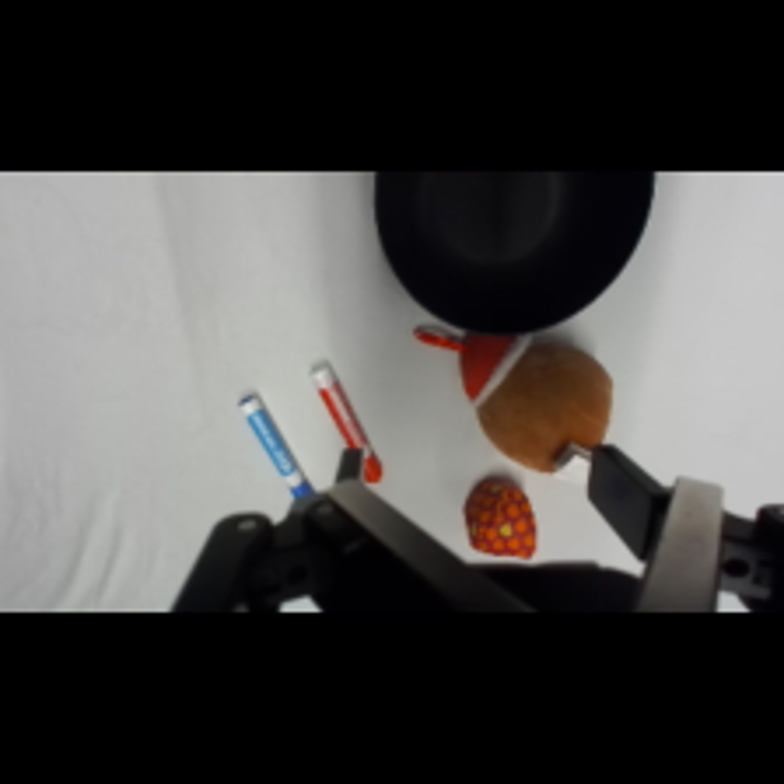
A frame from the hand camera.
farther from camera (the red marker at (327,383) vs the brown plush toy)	The red marker
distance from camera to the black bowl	337 mm
